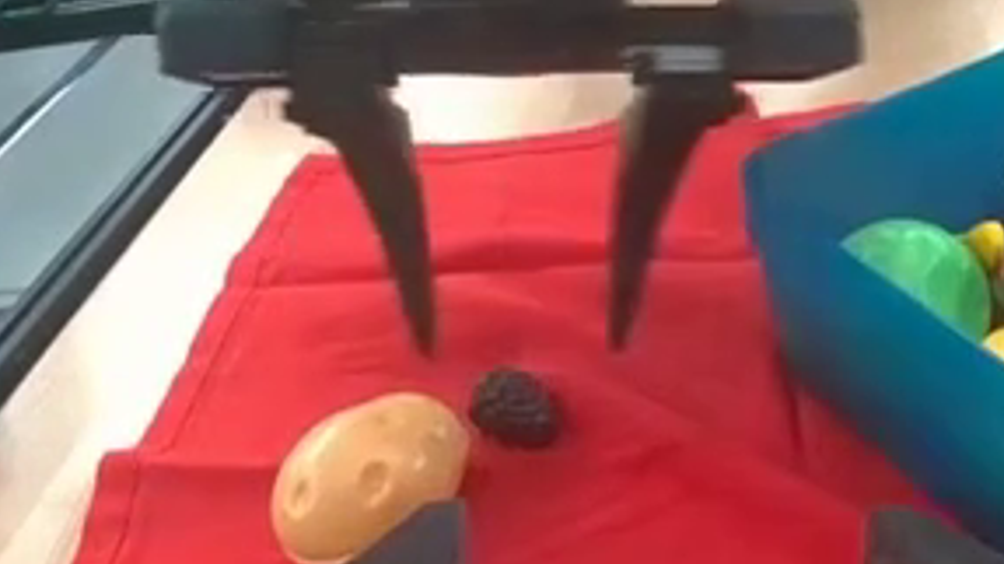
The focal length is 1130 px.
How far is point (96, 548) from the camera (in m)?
0.341
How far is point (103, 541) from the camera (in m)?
0.344
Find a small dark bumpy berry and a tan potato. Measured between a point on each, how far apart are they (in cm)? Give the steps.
Small dark bumpy berry: at (512, 404), depth ≈ 35.0 cm
Tan potato: at (372, 467), depth ≈ 31.5 cm
Offset in the image plane ≈ 4.1 cm
Depth offset = 35.0 - 31.5 = 3.5 cm
Distance = √(offset in the image plane² + depth offset²) = √(4.1² + 3.5²) = 5.4 cm
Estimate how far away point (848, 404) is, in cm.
31.7
